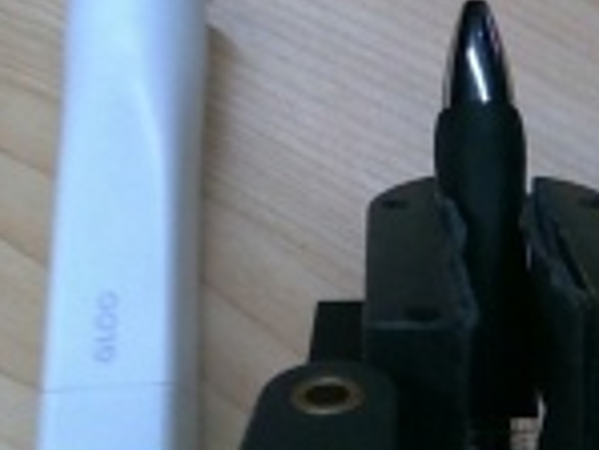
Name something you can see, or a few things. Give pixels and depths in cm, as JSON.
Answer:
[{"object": "black pen", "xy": [480, 90], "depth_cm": 10.2}, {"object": "white glue stick", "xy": [130, 210], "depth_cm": 13.9}]

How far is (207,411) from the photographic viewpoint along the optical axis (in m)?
0.148

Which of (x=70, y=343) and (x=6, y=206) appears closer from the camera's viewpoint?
(x=70, y=343)

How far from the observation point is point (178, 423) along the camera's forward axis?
13.1cm

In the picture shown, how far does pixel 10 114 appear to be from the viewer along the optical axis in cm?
17.2

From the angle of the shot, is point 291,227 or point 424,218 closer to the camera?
point 424,218

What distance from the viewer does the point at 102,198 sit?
0.460ft

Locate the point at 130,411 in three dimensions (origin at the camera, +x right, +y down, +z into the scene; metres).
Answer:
(-0.023, 0.026, 0.129)

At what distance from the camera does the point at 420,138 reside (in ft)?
0.531

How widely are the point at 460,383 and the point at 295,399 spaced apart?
14 millimetres

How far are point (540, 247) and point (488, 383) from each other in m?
0.015

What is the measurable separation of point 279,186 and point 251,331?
0.089ft

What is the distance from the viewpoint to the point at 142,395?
0.129 m

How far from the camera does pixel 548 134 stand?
0.159 m

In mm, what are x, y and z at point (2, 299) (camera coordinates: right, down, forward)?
(-50, 13, 159)

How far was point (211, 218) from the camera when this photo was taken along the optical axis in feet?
0.526

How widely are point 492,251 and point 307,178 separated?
0.071m

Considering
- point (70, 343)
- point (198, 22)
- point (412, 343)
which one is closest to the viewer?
point (412, 343)
